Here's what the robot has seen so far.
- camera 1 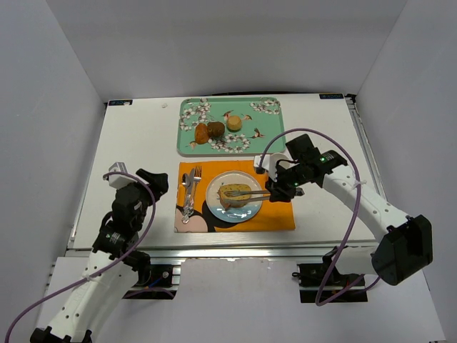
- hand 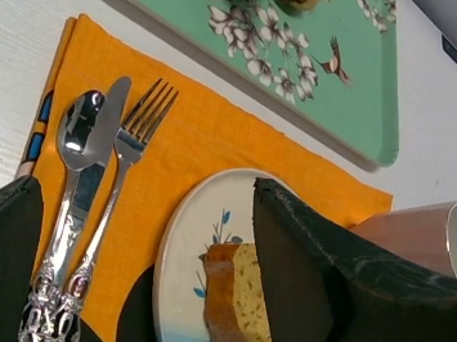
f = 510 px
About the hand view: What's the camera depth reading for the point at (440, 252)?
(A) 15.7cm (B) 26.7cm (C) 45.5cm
C
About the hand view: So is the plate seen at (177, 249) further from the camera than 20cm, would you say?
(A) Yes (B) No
A
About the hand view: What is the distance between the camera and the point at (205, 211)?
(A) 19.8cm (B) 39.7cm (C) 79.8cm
B
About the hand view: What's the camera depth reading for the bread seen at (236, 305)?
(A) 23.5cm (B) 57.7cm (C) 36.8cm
C
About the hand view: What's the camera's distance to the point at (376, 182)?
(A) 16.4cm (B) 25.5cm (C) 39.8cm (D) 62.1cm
D
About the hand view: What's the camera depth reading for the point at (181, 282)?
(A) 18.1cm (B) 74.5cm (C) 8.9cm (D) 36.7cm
D
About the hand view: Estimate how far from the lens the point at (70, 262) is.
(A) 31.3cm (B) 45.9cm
A
